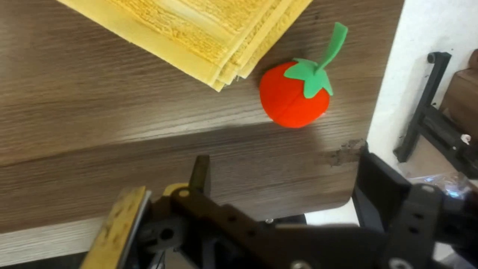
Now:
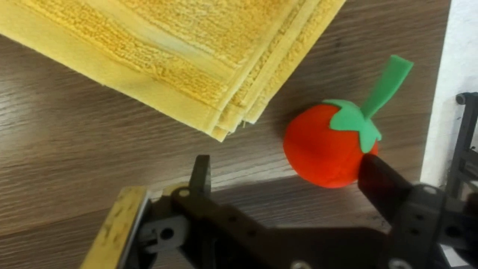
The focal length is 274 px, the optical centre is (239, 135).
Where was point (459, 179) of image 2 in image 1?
[417, 131]
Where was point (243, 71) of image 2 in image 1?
[241, 36]
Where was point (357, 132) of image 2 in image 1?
[323, 90]
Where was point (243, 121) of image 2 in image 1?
[237, 76]
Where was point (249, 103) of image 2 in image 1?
[243, 62]
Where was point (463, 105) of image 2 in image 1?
[432, 64]
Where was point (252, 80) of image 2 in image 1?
[247, 44]
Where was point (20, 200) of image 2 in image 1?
[51, 130]
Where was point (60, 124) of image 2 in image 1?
[86, 70]
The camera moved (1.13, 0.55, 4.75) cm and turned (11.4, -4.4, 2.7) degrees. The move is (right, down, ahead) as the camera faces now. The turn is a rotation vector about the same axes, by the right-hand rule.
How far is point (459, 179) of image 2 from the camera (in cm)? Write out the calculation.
Match in image 1: (417, 131)
Lens distortion: small
With the camera's turn undone = (417, 131) rotated by (-11.4, 4.4, -2.7) degrees = (452, 178)
Shift in x = 452 - 459 = -7 px, too small to triangulate
Depth ≈ 106.4 cm
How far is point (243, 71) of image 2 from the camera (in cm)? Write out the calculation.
Match in image 1: (241, 36)
Lens distortion: small
With the camera's turn undone = (241, 36) rotated by (-11.4, 4.4, -2.7) degrees = (258, 94)
Shift in y = 94 - 71 = 23 px
Pixels from centre = 94 - 135 = -41 px
Depth = (focal length * move down - pixels from centre * move ahead) / shift = (274 * 0.55 - (-41) * 4.75) / 23 = (150.7 - (-194.75)) / 23 = 345.45 / 23 = 15.0 cm
